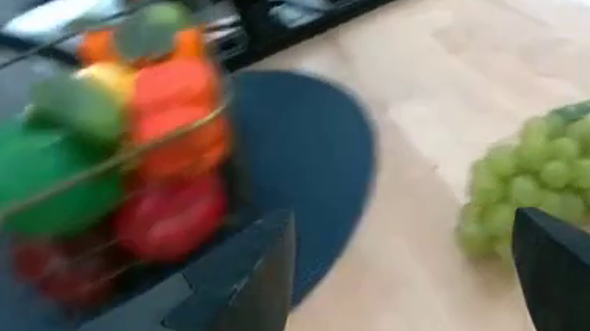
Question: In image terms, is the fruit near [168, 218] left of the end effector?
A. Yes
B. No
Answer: A

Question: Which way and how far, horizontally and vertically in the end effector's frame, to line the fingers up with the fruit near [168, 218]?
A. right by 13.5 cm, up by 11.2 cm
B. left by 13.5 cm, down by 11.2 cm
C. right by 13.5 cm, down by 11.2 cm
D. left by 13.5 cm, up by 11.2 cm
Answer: B

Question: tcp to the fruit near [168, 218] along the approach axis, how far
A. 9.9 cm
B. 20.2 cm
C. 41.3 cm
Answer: B

